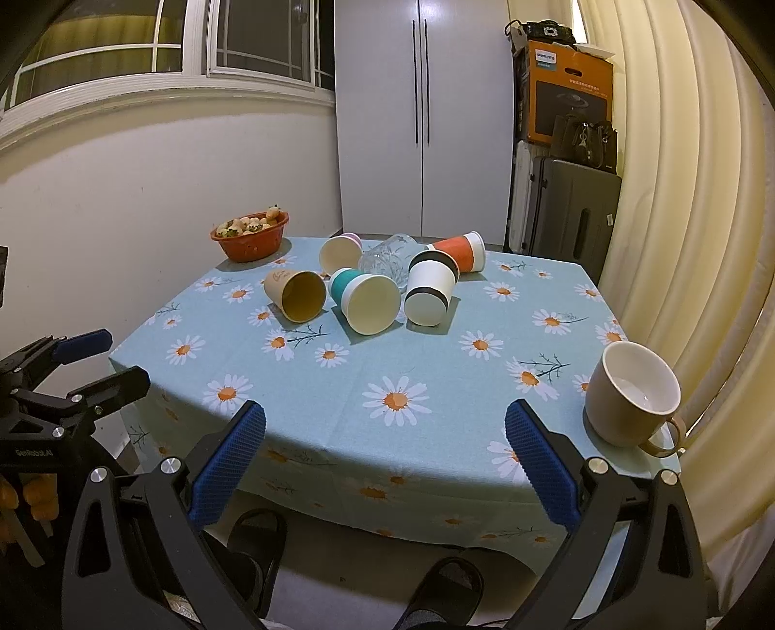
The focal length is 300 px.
What sign is the tan mug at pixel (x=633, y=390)'s horizontal offset from centre if leftward counts as positive, negative or positive?
=> negative
With view-space z negative in front of the camera, would the tan mug or the black-banded paper cup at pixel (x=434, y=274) have a z of smaller magnitude? Answer the black-banded paper cup or the tan mug.
=> the tan mug
If the lens is focused on the tan mug, should I tell the photographer to turn the focus nearer or farther to sharpen the black-banded paper cup?
=> farther
After swapping the positions of the black-banded paper cup and the tan mug in an editor, which side of the black-banded paper cup is the tan mug on, right or left?
=> left
